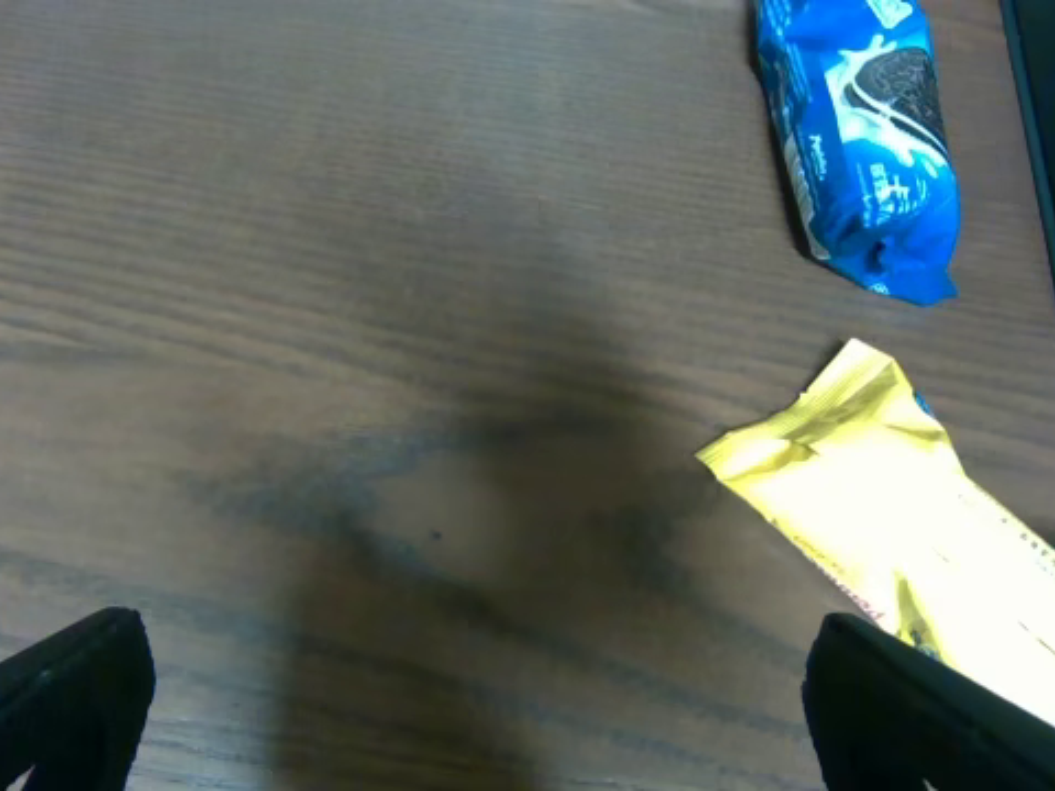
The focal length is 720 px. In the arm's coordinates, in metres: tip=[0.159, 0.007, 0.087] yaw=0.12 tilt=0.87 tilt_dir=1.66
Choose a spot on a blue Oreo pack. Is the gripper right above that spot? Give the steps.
Blue Oreo pack: at (847, 47)
Spot straight below the gripper: (453, 679)
Offset right in the picture ~ 0.125 m
Offset up in the picture ~ 0.195 m
Picture right, in the arm's axes = (cos(yaw), sin(yaw)) = (cos(0.12), sin(0.12)) = (0.993, 0.120)
Picture up, in the arm's axes = (-sin(yaw), cos(yaw)) = (-0.120, 0.993)
Move = offset right * picture right + offset up * picture up = 0.125 * (0.993, 0.120) + 0.195 * (-0.120, 0.993) = (0.101, 0.209) m
Goal = tip + move = (0.159, 0.007) + (0.101, 0.209) = (0.260, 0.216) m
Length of the move = sqrt(0.101**2 + 0.209**2) = 0.232 m
Lined up (within 0.02 m)? 0.232 >= 0.02, so no
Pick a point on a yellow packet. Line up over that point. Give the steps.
Yellow packet: at (1036, 618)
Spot straight below the gripper: (453, 679)
Offset right in the picture ~ 0.137 m
Offset up in the picture ~ 0.014 m
Picture right, in the arm's axes = (cos(yaw), sin(yaw)) = (cos(0.12), sin(0.12)) = (0.993, 0.120)
Picture up, in the arm's axes = (-sin(yaw), cos(yaw)) = (-0.120, 0.993)
Move = offset right * picture right + offset up * picture up = 0.137 * (0.993, 0.120) + 0.014 * (-0.120, 0.993) = (0.134, 0.030) m
Goal = tip + move = (0.159, 0.007) + (0.134, 0.030) = (0.293, 0.037) m
Length of the move = sqrt(0.134**2 + 0.030**2) = 0.137 m
Lined up before the move (within 0.02 m)? 0.137 >= 0.02, so no
